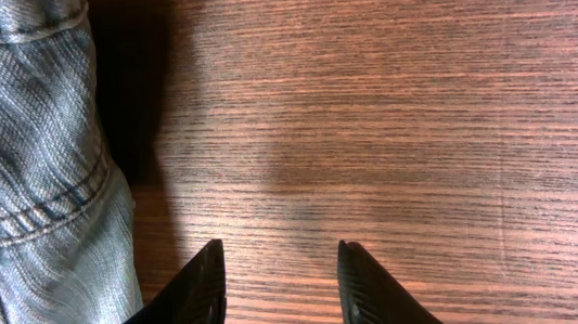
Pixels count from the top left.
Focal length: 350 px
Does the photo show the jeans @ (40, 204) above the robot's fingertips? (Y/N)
Y.

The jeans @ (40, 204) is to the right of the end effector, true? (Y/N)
N.

